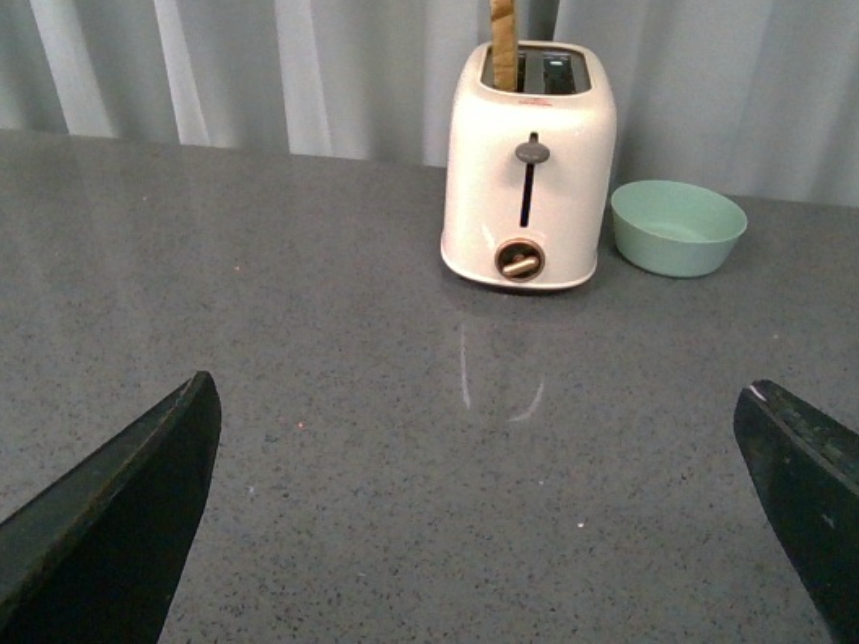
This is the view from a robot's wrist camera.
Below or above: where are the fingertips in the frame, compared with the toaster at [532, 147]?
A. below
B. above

A

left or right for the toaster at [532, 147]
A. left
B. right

B

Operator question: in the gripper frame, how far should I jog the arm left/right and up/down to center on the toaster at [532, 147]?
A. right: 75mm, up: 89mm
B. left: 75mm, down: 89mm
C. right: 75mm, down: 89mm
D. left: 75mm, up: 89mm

C

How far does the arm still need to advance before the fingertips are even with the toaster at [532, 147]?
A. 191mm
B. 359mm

B

